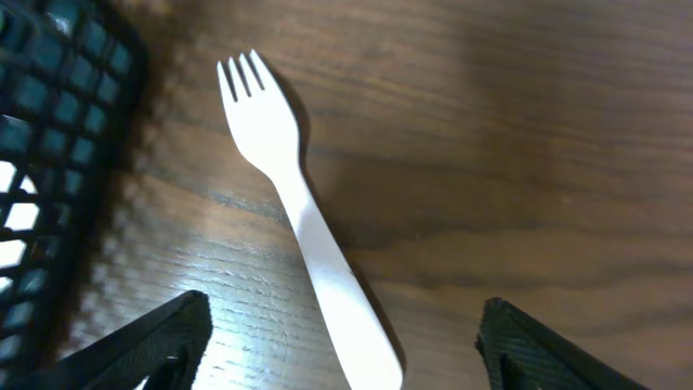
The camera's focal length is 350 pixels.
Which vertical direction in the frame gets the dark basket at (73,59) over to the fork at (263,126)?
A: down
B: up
A

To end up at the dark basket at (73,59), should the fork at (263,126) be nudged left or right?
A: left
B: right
A

